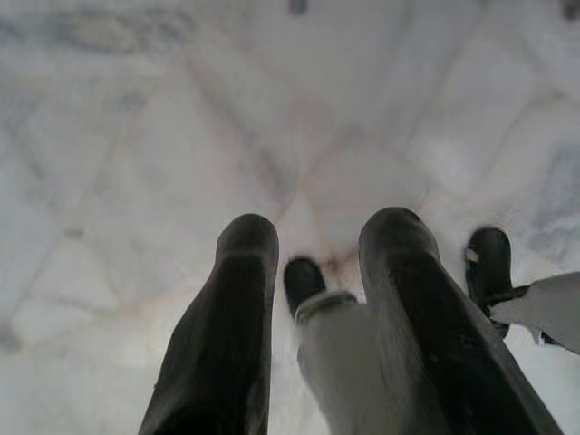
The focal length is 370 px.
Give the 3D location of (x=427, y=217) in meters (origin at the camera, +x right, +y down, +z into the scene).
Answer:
(0.226, -0.001, 0.607)

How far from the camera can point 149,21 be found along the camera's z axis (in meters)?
0.592

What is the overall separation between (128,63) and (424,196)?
0.540 m

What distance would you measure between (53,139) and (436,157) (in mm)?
640

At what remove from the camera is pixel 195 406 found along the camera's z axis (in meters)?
0.080

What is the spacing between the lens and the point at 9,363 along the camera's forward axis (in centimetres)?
61.9

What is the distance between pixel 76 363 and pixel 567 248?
863 millimetres

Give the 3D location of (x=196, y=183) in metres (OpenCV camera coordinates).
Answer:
(-0.161, -0.057, 0.604)

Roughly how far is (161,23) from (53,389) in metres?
0.649

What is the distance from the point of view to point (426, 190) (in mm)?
605

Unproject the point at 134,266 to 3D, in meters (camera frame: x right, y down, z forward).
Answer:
(-0.267, 0.083, 0.610)

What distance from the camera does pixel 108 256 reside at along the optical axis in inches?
24.00

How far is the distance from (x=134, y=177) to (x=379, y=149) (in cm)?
41.0

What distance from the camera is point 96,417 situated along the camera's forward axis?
0.623m

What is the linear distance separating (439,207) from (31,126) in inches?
27.52

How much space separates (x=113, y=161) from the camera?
602 millimetres

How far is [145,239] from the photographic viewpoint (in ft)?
1.994

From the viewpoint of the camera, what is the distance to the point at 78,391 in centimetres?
62.1
